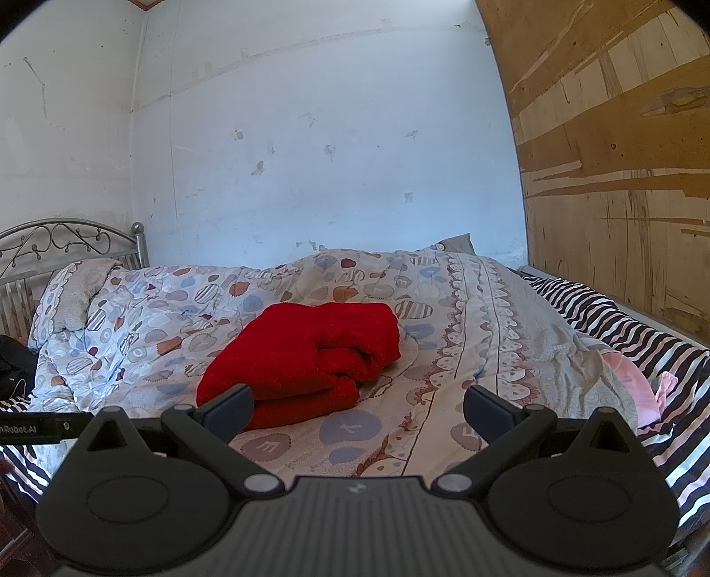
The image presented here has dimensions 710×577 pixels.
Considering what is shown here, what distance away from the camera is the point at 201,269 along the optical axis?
97.5 centimetres

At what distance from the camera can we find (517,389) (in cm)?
31.5

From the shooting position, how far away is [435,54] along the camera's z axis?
1.352m

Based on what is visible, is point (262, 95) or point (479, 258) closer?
point (479, 258)

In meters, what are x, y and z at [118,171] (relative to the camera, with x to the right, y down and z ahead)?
(-1.565, -0.889, 1.583)

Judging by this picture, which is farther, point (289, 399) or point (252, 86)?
point (252, 86)

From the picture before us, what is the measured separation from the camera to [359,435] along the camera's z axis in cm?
30.8

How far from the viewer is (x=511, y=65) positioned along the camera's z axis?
3.761 ft

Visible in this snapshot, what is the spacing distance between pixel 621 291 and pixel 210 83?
2.285m

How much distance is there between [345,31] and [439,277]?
1.610 meters

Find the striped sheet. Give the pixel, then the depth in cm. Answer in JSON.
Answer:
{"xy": [621, 324], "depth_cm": 46.9}

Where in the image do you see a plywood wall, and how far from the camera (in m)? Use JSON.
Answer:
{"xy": [621, 178], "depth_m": 0.658}

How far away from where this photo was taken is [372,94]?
1.462 meters

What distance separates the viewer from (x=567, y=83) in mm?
767

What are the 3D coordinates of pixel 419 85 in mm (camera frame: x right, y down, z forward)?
(319, -1166, 1419)

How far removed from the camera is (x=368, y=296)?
0.743 meters

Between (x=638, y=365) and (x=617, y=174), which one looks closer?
(x=638, y=365)

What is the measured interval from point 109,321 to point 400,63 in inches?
69.64

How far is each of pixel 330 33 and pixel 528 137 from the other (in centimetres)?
122.5
